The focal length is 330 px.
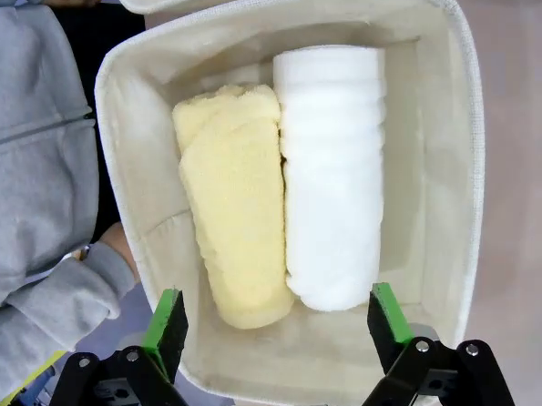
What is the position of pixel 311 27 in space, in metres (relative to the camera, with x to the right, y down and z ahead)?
(0.026, -0.113, 0.191)

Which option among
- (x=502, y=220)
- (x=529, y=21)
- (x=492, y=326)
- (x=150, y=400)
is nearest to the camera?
(x=150, y=400)

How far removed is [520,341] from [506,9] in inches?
14.55

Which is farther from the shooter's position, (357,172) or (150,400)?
(357,172)

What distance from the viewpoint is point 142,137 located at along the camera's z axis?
8.89 inches

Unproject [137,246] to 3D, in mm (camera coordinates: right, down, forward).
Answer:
(-96, 31, 221)

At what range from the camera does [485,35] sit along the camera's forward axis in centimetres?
21.7

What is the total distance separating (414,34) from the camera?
213 mm

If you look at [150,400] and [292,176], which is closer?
[150,400]

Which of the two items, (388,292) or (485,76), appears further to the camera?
(485,76)

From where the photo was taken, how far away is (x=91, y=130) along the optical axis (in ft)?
1.179

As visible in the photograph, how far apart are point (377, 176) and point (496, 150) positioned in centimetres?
13.2

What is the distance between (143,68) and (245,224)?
0.444 ft

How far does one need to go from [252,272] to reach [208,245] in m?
0.043

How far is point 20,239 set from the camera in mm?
282

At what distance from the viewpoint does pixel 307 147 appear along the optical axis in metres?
0.224

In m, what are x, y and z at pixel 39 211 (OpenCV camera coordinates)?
(-0.254, 0.010, 0.301)

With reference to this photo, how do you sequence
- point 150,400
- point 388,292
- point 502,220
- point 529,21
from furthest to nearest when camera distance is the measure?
point 502,220 > point 529,21 > point 388,292 > point 150,400

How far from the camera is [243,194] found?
0.235m

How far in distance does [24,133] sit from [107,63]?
184 millimetres

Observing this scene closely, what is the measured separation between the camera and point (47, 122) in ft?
0.986

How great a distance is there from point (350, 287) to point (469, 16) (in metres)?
0.254

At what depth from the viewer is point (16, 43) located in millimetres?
245
